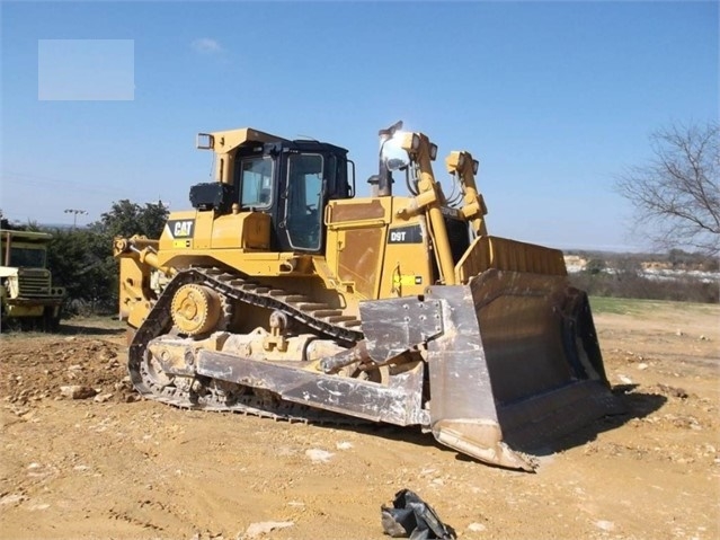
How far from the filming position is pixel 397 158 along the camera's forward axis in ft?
21.7

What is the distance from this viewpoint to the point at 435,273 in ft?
20.8

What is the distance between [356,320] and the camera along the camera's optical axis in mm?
6723

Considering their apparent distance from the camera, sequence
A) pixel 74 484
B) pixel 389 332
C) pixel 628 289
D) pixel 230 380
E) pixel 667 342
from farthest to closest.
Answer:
pixel 628 289 > pixel 667 342 > pixel 230 380 > pixel 389 332 > pixel 74 484

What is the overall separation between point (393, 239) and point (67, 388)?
4183 mm

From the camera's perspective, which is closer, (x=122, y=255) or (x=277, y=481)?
(x=277, y=481)

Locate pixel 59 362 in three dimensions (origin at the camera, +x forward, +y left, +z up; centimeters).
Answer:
(970, 429, -132)

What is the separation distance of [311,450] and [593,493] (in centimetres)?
224

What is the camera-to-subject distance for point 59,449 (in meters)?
5.65

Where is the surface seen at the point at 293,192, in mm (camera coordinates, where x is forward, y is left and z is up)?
(7641, 747, 873)

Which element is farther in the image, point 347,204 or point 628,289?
point 628,289

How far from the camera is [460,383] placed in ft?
17.3

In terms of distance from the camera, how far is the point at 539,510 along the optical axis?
434cm

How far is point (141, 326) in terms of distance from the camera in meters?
8.12

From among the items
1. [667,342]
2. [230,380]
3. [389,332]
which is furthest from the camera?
[667,342]

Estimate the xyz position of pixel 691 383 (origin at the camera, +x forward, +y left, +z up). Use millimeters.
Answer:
(9984, -4863, -1671)

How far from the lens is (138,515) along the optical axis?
4.23m

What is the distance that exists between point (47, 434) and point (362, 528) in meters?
3.47

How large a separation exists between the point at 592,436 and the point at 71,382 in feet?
19.6

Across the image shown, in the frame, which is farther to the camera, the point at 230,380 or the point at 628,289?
the point at 628,289

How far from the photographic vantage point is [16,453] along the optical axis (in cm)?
552

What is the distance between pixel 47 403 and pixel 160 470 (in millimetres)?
2972

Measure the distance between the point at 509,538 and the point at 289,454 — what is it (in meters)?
2.16
